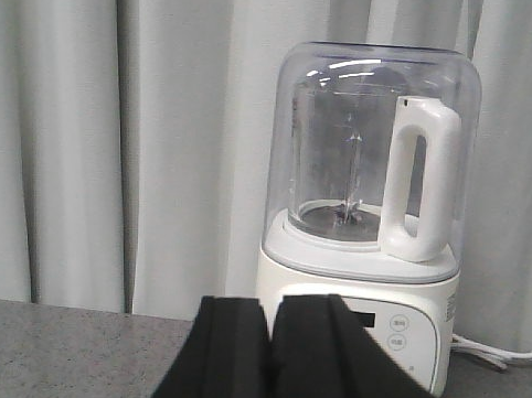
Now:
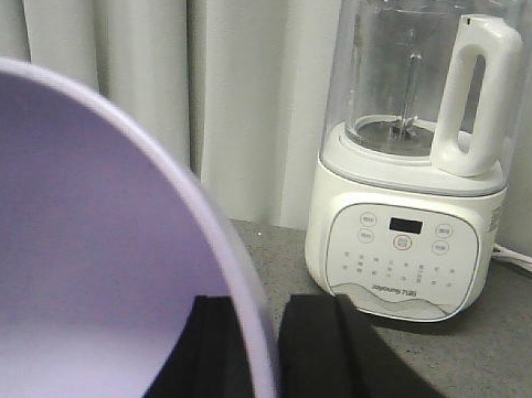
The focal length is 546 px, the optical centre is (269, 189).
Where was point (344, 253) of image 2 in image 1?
hidden
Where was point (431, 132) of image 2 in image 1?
[376, 216]
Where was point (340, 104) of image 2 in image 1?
[281, 189]
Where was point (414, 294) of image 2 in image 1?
hidden
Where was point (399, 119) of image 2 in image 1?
[343, 203]
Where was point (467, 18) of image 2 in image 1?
[404, 99]
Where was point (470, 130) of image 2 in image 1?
[417, 213]
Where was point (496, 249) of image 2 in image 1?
[454, 340]
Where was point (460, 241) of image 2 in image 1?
[417, 334]
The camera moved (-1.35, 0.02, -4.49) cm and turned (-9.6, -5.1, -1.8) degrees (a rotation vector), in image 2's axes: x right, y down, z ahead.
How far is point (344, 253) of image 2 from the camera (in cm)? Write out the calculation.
Same point in image 1: hidden, so can't triangulate
Depth by eye ≈ 56.8 cm
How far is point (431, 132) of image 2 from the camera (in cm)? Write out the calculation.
Same point in image 1: (376, 216)
Lens distortion: small
Corrected for the turn = (376, 216) rotated by (9.6, 5.1, 1.8) degrees = (429, 128)
Disparity in y = 128 - 132 = -4 px, too small to triangulate
Depth by eye ≈ 57.8 cm
